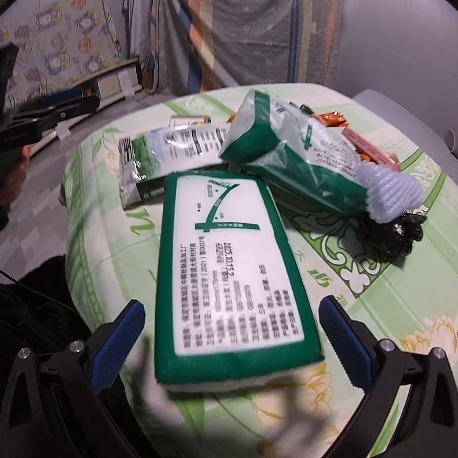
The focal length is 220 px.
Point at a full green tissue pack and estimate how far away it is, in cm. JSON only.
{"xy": [231, 282], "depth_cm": 11.0}
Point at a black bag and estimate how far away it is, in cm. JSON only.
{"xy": [397, 233], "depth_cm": 17.3}
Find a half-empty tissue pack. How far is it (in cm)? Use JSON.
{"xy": [288, 152], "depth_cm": 17.1}
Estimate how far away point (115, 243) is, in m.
0.181
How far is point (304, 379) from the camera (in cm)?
13.1
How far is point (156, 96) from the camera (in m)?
1.813
